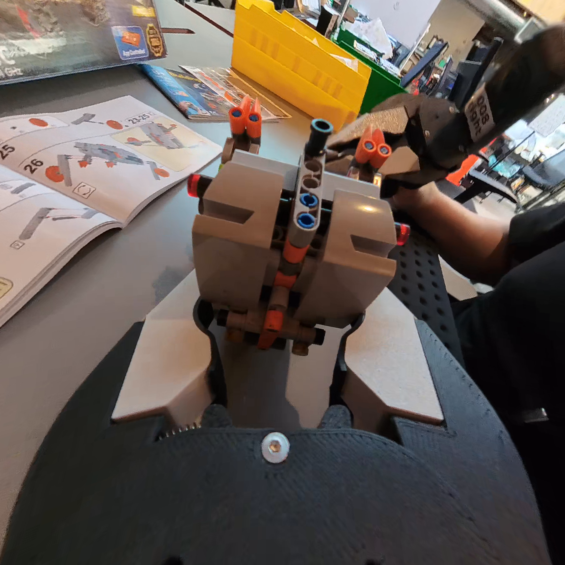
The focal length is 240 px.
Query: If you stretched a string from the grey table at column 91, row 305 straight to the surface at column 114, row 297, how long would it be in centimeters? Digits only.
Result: 1.2
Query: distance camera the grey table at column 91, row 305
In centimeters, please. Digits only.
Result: 14.6
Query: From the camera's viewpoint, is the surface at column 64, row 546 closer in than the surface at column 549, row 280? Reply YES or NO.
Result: YES.
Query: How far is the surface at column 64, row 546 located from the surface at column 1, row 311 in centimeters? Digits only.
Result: 13.6
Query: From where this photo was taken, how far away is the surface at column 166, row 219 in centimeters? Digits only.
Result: 20.6
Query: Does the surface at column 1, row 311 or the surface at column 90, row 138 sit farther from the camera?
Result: surface at column 90, row 138
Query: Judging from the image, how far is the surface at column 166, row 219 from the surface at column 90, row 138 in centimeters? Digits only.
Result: 10.6
